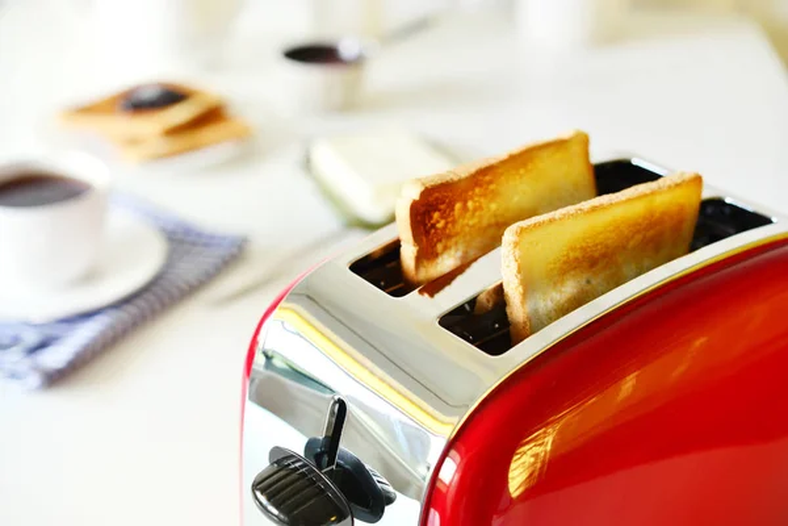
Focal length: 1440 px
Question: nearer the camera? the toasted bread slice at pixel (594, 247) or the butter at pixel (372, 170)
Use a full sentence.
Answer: Between the toasted bread slice at pixel (594, 247) and the butter at pixel (372, 170), the one that comes first in depth is the toasted bread slice.

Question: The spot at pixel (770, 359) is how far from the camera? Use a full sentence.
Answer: Looking through the camera, the spot at pixel (770, 359) is about 0.522 metres away.

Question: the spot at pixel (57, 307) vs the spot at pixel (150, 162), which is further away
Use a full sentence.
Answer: Between the spot at pixel (57, 307) and the spot at pixel (150, 162), the more distant from the lens is the spot at pixel (150, 162).

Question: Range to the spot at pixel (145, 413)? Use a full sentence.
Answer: Measured from the camera, the spot at pixel (145, 413) is 0.656 metres away.

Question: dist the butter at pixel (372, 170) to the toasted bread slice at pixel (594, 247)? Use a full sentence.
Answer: The vector from the butter at pixel (372, 170) to the toasted bread slice at pixel (594, 247) has a length of 0.305 metres.

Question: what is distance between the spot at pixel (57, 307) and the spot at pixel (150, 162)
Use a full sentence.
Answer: distance from the spot at pixel (57, 307) to the spot at pixel (150, 162) is roughly 0.188 metres

